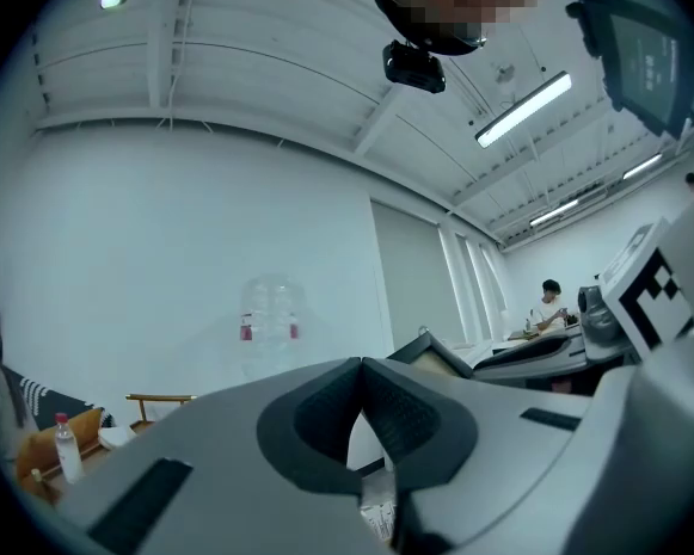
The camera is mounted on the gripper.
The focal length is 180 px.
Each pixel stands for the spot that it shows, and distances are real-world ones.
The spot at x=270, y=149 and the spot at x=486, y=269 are 3.9 m apart.
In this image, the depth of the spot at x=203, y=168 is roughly 1.0 m.
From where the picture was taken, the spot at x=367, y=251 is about 1.6 m away.
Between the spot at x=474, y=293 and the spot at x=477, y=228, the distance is 1.6 m.
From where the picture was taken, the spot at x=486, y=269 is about 3.0 m away.
